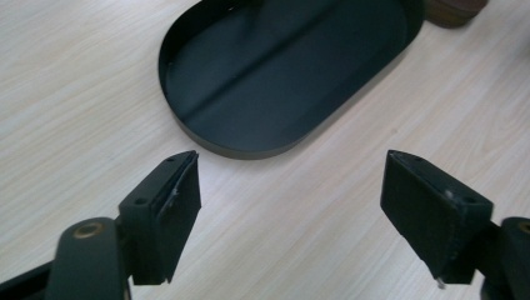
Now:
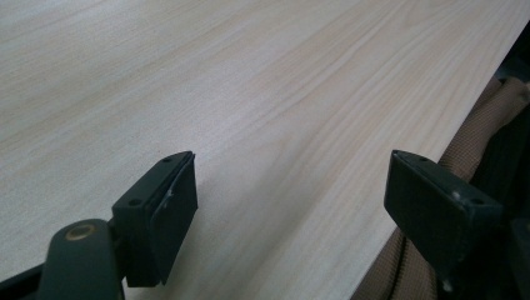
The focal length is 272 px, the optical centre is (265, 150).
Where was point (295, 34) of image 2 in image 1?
[354, 233]
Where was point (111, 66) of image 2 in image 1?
[238, 284]
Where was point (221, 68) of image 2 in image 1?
[305, 274]
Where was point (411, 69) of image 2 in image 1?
hidden
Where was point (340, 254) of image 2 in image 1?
out of view
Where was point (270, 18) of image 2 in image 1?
[336, 220]
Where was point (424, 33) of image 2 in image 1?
hidden
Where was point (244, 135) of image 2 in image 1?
out of view
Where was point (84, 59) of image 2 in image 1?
[221, 281]
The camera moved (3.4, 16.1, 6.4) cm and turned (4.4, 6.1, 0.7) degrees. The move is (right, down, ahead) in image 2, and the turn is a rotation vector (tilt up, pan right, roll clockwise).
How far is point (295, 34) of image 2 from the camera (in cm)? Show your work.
Match in image 1: (354, 233)
Lens distortion: small
Without the rotation = (354, 233) rotated by (-4.4, -6.1, -0.7) degrees = (326, 253)
Parallax in y = 253 - 34 = 219 px
Pixels from centre = 253 - 150 = 103 px
Depth = (focal length * move down - pixels from centre * move ahead) / parallax = (272 * 16.1 - 103 * 6.4) / 219 = (4379.2 - 659.2) / 219 = 3720 / 219 = 17.0 cm
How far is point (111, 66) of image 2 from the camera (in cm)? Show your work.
Match in image 1: (238, 284)
Lens distortion: small
Without the rotation = (238, 284) rotated by (-4.4, -6.1, -0.7) degrees = (208, 314)
Parallax in y = 314 - 66 = 248 px
Pixels from centre = 314 - 150 = 164 px
Depth = (focal length * move down - pixels from centre * move ahead) / parallax = (272 * 16.1 - 164 * 6.4) / 248 = (4379.2 - 1049.6) / 248 = 3329.6 / 248 = 13.4 cm
